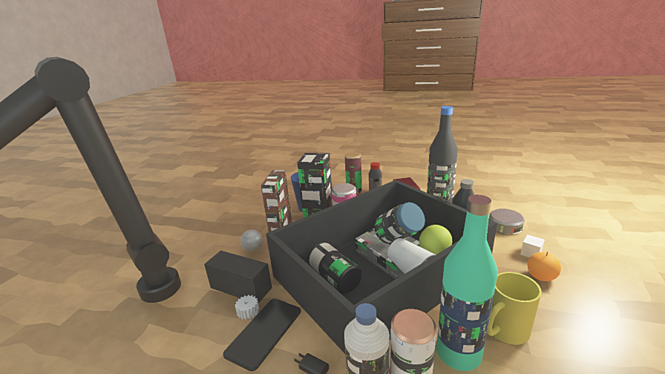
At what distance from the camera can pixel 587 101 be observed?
6.709ft

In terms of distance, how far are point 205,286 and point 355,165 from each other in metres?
0.565

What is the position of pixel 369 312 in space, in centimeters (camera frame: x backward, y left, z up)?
(-51.1, -5.4, -18.1)

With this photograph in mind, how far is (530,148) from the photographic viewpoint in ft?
4.743

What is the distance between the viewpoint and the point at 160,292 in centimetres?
76.6

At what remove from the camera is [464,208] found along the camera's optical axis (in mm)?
847

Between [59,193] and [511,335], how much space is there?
1.535 meters

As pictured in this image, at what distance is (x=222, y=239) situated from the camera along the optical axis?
38.77 inches

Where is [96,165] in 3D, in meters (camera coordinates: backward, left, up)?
(-0.635, 0.423, 0.038)

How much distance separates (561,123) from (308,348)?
1.677 m

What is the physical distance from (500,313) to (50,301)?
3.096 feet

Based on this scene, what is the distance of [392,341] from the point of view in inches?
20.94

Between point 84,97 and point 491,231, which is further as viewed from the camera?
point 491,231

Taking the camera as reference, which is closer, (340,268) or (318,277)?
(318,277)

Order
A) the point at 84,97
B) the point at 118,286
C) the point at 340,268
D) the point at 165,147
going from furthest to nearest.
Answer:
the point at 165,147 → the point at 118,286 → the point at 340,268 → the point at 84,97

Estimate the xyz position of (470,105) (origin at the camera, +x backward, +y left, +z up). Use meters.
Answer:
(-2.115, -0.820, 0.484)

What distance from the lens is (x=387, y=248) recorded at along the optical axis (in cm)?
82.4

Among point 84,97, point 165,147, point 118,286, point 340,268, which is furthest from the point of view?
point 165,147

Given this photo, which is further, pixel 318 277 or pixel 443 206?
pixel 443 206

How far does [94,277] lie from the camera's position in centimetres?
86.9

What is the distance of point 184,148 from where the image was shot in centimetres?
172.6

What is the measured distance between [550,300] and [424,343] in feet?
1.220

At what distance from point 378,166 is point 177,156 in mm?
995
